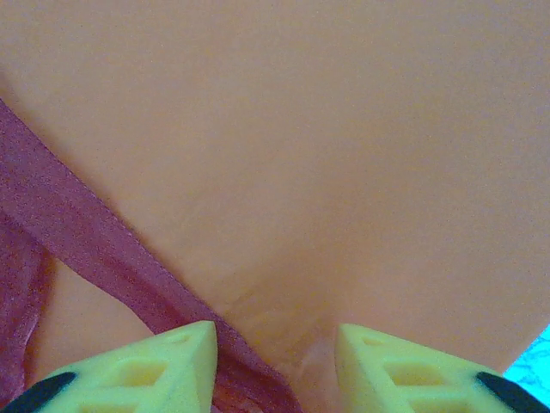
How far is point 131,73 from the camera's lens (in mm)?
92

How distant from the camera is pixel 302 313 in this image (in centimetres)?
10.2

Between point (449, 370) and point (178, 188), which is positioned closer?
point (449, 370)

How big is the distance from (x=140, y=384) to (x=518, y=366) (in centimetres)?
14.8

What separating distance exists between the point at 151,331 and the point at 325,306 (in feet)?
0.17

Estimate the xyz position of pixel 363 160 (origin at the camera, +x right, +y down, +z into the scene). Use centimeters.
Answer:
(2.6, -1.4, 9.8)

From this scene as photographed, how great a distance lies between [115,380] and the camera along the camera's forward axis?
6.8 cm

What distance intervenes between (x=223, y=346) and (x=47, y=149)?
7.5 centimetres

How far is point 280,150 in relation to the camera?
0.10 meters

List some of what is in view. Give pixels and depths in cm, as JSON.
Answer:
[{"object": "paper", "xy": [301, 129], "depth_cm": 9.6}, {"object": "ribbon", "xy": [86, 241], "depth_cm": 9.5}]

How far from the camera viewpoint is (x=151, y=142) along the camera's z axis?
95 mm

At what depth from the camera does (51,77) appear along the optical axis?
0.09 meters

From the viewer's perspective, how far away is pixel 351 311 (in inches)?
4.05

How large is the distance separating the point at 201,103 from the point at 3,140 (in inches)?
2.14

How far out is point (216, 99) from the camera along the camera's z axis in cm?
9.4

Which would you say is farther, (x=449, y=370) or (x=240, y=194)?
(x=240, y=194)

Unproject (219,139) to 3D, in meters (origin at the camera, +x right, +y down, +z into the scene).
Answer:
(-0.016, -0.020, 0.096)
